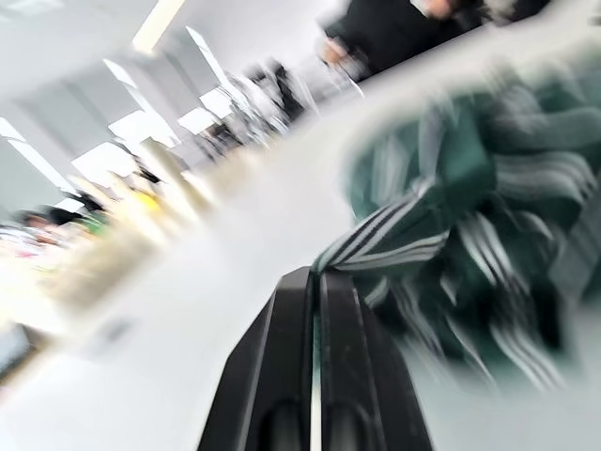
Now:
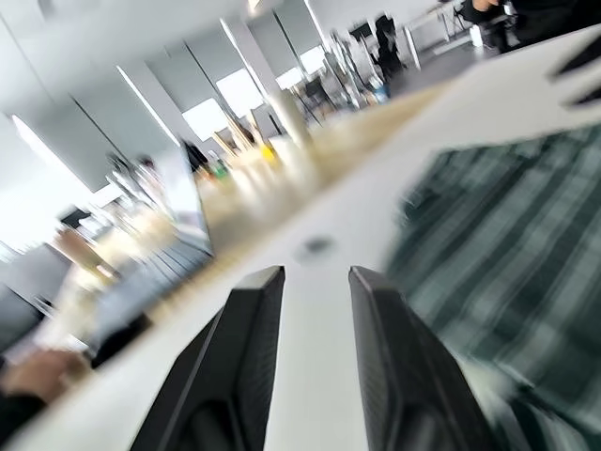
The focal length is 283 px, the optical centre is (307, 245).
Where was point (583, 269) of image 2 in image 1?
hidden
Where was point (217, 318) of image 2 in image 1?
on the gripper
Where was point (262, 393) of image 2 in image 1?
on the gripper
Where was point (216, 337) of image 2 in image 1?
on the gripper
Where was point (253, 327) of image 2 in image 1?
on the gripper
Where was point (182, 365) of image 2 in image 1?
on the gripper
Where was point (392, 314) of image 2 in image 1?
on the gripper
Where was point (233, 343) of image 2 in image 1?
on the gripper
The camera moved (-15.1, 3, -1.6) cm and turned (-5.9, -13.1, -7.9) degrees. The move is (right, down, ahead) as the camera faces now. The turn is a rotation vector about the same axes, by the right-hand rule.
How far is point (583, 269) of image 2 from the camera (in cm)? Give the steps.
Same point in image 1: hidden, so can't triangulate
Depth: about 19.1 cm
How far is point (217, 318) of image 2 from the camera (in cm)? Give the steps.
Same point in image 1: it moves with the camera, so can't triangulate
Depth: about 6.8 cm
